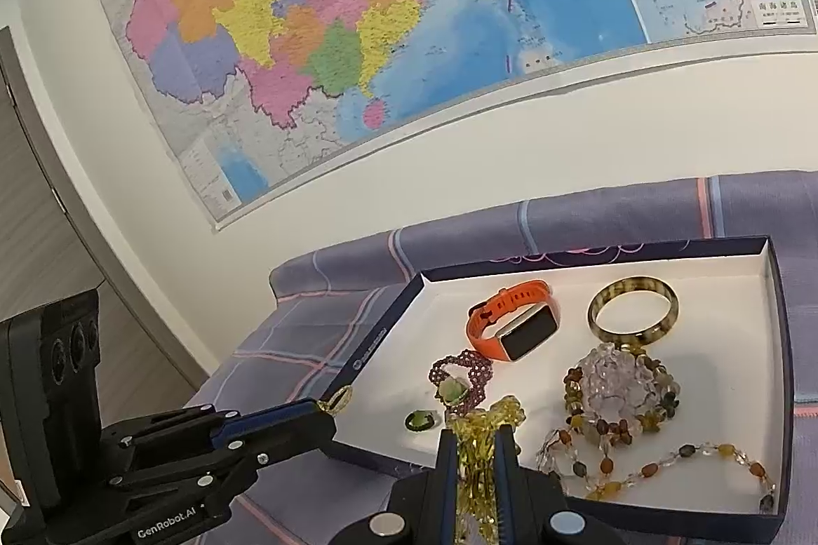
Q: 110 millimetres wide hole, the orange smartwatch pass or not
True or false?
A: True
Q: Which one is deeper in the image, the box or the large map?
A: large map
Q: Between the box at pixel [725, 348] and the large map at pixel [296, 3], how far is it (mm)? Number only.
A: 494
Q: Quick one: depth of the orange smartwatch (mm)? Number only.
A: 284
